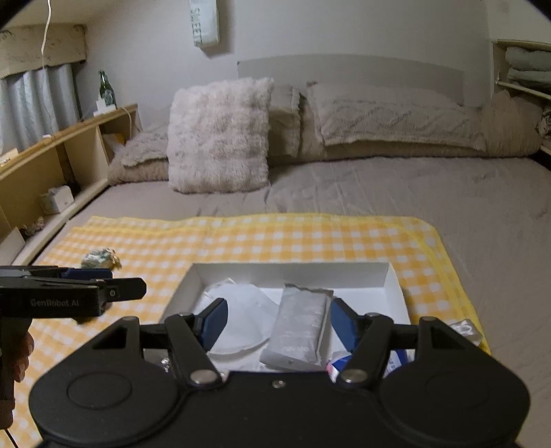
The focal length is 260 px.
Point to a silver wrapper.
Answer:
(465,331)

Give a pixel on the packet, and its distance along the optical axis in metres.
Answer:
(300, 327), 0.312 metres

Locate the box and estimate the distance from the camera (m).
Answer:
[293,272], 0.391 m

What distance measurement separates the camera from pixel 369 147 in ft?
2.658

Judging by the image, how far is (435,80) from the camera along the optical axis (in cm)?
92.5

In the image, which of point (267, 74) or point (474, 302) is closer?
point (474, 302)

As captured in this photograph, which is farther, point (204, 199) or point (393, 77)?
point (393, 77)

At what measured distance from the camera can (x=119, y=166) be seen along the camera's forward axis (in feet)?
2.789

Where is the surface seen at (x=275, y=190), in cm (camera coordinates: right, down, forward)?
(-1.6, -13.6, 70.8)

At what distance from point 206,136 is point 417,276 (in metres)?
0.658

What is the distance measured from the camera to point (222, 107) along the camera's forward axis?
677 millimetres

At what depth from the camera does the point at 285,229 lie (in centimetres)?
53.6

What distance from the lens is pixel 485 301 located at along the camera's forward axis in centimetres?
31.1

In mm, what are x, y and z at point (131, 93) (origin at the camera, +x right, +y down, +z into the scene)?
(-781, -763, 1009)

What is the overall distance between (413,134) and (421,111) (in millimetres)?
120

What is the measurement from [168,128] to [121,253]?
1.543 ft

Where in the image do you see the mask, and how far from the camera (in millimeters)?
(248,310), 363 millimeters

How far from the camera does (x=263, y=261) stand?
1.539ft

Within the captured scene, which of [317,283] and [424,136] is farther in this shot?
[424,136]

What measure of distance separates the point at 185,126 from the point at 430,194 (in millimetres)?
743

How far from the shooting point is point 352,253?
0.459m

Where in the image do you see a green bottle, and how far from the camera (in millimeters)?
(107, 90), 929 millimeters
